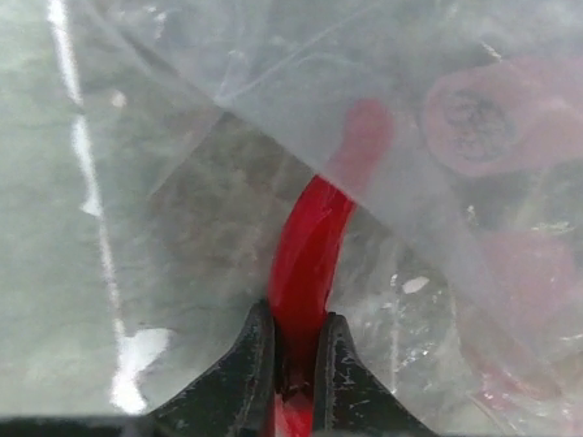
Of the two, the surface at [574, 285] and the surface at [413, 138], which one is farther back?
The surface at [574, 285]
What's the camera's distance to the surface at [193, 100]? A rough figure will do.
13 centimetres
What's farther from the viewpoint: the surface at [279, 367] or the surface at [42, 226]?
The surface at [42, 226]
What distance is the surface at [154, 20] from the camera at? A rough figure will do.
12 centimetres
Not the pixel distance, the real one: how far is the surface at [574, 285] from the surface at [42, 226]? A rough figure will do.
16 centimetres
